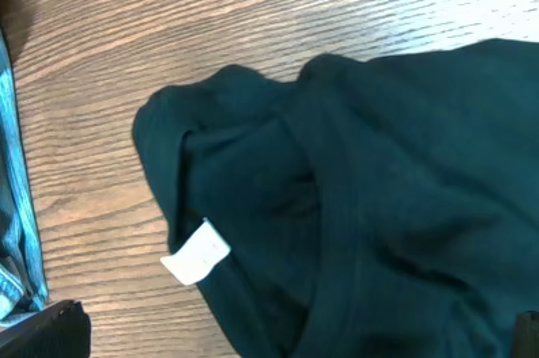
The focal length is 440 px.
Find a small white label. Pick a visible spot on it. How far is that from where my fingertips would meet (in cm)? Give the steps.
Where the fingertips would meet: pixel (298, 326), depth ≈ 9.5 cm
Small white label: pixel (202, 251), depth ≈ 27.1 cm
Forward = object depth − fingertip depth = 27.1 − 9.5 = 17.6 cm
Right of the fingertips ≈ -6.1 cm
Down from the fingertips ≈ 1.6 cm
Total distance = √(forward² + right² + down²) = √(17.6² + (-6.1)² + 1.6²) = 18.7 cm
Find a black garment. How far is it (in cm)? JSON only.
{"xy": [439, 191], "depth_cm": 23.8}
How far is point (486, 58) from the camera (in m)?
0.231
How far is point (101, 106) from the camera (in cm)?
28.6
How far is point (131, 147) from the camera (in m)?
0.285
